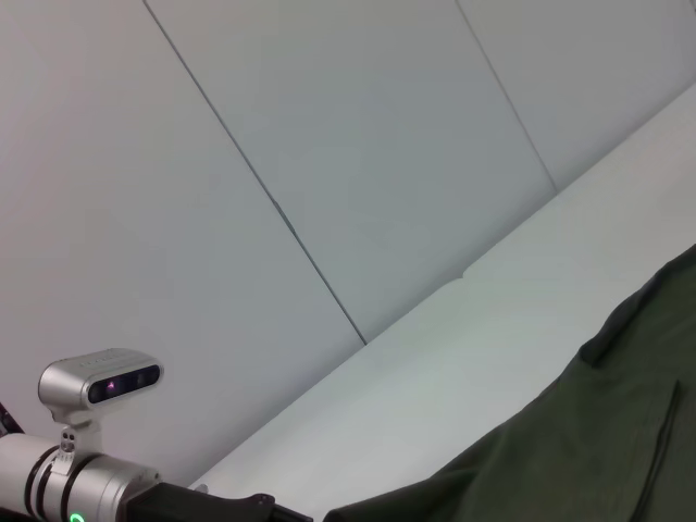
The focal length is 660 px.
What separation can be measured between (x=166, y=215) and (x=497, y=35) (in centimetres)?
54.4

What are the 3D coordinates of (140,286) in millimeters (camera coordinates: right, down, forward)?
(-265, 27, 822)

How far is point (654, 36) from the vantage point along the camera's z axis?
1065mm

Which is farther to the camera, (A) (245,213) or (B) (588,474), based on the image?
(A) (245,213)

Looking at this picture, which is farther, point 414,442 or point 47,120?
point 47,120

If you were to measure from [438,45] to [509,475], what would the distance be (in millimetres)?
666

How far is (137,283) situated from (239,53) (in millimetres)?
319

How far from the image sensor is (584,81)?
3.379 ft

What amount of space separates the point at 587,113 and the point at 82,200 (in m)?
0.748

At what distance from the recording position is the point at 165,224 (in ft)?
2.720

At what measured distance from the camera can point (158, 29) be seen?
81.5 centimetres

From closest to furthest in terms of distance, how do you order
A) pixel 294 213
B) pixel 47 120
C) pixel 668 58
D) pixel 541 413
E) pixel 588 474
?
1. pixel 588 474
2. pixel 541 413
3. pixel 47 120
4. pixel 294 213
5. pixel 668 58

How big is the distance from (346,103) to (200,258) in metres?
0.288

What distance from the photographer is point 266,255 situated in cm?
87.6

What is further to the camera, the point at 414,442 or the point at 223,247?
the point at 223,247

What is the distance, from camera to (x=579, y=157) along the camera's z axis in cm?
103.7

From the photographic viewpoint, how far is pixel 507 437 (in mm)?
501

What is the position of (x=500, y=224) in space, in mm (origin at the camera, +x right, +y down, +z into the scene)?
(221, -60, 994)

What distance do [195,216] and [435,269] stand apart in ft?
1.146

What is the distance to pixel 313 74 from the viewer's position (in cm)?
88.5

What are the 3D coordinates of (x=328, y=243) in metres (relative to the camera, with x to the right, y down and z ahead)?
(-0.035, -0.030, 0.905)

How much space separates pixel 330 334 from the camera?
910 millimetres

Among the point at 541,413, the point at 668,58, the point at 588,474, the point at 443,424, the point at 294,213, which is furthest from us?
the point at 668,58
